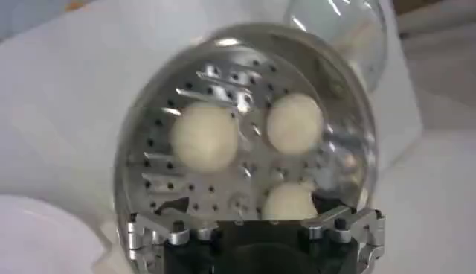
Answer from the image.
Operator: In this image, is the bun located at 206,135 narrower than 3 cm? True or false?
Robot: false
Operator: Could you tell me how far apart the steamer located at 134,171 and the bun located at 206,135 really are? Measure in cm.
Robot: 9.1
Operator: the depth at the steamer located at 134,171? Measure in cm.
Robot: 26.2
